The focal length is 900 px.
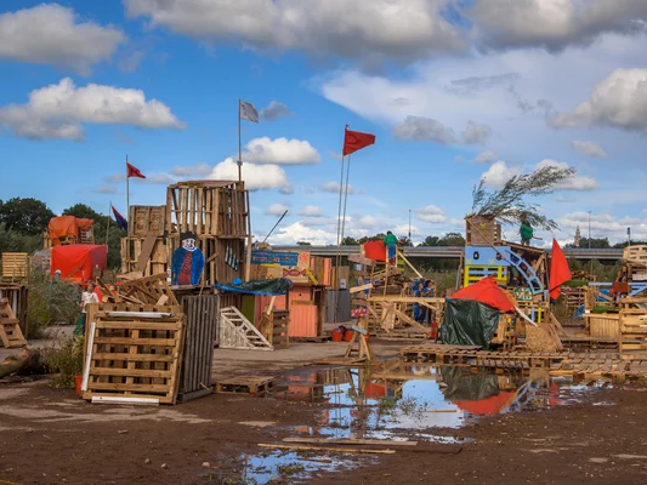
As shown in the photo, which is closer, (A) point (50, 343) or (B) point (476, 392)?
(B) point (476, 392)

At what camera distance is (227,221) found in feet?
99.0

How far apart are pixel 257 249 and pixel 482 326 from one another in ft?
38.9

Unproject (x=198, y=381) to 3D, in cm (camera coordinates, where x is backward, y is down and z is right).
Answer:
(-1586, 245, -220)

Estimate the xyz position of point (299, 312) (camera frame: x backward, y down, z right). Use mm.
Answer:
(-33021, 2554, -889)

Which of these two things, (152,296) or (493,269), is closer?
(152,296)

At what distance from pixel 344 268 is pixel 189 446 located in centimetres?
3693

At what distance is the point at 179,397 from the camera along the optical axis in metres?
15.0

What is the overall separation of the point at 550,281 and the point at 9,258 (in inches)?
1133

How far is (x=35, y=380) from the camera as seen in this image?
17564 millimetres

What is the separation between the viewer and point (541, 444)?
11478mm

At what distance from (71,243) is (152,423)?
133ft

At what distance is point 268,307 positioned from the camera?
94.0 feet

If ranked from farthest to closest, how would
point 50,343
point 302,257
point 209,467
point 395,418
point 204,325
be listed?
point 302,257
point 50,343
point 204,325
point 395,418
point 209,467

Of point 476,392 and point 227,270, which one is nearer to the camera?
point 476,392

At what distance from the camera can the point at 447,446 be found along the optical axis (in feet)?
36.0

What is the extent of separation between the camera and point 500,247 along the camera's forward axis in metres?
35.3

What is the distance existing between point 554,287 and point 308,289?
28.5 ft

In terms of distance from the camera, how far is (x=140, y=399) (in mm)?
14460

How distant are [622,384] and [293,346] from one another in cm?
1272

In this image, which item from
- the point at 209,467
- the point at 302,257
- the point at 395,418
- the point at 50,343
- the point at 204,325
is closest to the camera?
the point at 209,467

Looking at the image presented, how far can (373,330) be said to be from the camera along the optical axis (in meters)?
36.8

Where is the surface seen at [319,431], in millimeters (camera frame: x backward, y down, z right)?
(-12274, 2566, -50)
